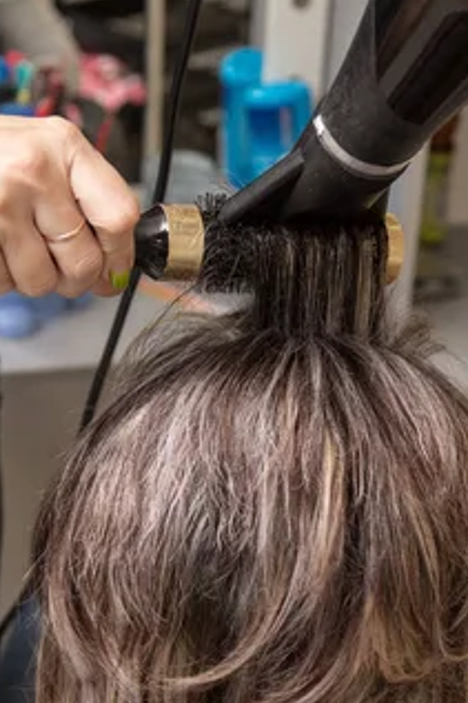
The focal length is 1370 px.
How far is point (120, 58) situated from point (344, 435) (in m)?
1.33

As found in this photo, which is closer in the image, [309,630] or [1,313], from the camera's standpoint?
[309,630]

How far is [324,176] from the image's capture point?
0.69 m

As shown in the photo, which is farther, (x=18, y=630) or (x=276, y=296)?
(x=18, y=630)

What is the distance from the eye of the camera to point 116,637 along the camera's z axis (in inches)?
29.0

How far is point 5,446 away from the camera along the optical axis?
55.7 inches

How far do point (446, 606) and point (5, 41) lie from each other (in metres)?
1.10

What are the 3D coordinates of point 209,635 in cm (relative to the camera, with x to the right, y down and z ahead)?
(-1, 15, 73)

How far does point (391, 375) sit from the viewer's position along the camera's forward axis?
0.74 meters

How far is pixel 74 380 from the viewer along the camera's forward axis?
1.39 metres

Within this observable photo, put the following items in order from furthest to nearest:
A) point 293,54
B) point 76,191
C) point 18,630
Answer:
point 293,54, point 18,630, point 76,191

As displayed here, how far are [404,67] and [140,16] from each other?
1.37m

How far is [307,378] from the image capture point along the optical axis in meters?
0.73

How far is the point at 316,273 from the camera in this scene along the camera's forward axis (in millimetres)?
738

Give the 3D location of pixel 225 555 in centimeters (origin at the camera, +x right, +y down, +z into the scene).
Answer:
(0, 10, 71)

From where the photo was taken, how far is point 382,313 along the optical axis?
0.79 m

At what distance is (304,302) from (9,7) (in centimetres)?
102

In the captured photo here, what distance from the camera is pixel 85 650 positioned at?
75 centimetres

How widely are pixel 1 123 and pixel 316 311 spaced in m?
0.20

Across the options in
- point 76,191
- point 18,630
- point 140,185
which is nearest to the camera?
point 76,191

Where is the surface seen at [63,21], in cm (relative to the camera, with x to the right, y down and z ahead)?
(-24, -46, 191)

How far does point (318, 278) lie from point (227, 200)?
65 mm

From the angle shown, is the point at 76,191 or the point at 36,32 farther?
the point at 36,32
